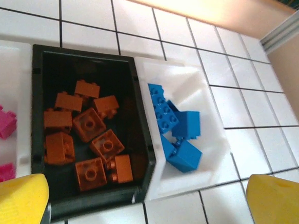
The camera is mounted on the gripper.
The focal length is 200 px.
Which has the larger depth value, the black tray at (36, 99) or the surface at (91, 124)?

the surface at (91, 124)

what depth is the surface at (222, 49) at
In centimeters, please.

53 centimeters

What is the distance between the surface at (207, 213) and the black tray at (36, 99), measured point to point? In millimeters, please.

289 millimeters

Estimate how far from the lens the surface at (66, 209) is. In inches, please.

8 inches

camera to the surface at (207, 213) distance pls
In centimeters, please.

31 centimeters

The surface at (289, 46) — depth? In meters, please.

0.64 meters

